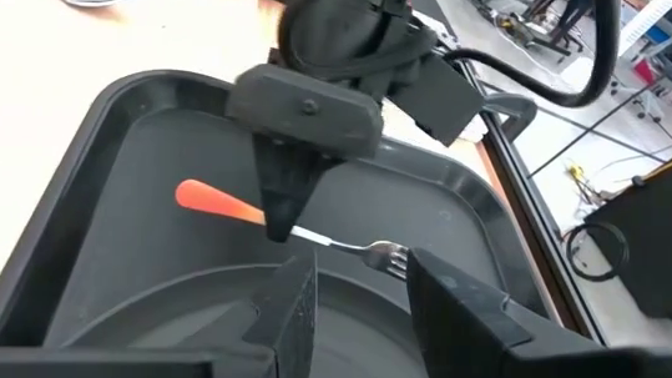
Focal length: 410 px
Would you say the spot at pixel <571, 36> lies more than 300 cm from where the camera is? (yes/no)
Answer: yes
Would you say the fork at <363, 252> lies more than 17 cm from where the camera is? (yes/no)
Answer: yes
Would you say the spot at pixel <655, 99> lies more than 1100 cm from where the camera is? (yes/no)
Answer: no
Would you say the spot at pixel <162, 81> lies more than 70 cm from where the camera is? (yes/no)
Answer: no
